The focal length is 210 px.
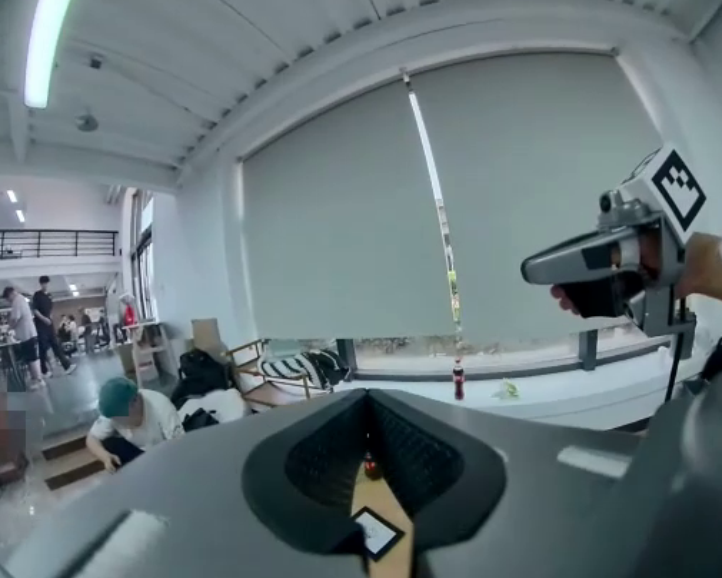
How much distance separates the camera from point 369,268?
4.690 feet

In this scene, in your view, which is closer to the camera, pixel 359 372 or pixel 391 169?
pixel 391 169

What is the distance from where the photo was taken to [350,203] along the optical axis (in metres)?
1.441

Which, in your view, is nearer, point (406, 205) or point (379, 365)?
point (406, 205)

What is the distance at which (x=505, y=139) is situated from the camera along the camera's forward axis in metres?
0.981

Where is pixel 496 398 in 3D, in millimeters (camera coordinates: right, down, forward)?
(764, 625, 1018)

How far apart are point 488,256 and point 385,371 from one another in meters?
1.095

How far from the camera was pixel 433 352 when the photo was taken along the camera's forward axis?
1479 millimetres

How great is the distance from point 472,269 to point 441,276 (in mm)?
190

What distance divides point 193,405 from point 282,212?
1.760m

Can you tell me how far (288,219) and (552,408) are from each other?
220.5 cm

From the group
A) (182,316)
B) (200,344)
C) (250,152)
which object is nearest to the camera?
(250,152)

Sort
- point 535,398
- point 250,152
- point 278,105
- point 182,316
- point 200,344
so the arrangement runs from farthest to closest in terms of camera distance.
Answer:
point 182,316 → point 200,344 → point 250,152 → point 278,105 → point 535,398

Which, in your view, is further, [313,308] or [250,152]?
[250,152]

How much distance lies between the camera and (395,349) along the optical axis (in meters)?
1.603

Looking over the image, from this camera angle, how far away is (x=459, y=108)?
3.484 feet

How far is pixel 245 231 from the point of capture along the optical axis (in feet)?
6.364

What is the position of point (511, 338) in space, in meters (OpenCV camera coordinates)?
(0.878, 0.293, 1.089)

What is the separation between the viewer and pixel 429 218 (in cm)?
123.4

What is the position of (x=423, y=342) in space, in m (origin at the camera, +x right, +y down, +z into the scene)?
(0.455, 0.392, 1.504)

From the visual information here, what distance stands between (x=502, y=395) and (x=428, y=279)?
0.822m

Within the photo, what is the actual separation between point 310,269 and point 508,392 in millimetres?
1572

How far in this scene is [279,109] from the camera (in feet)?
4.803
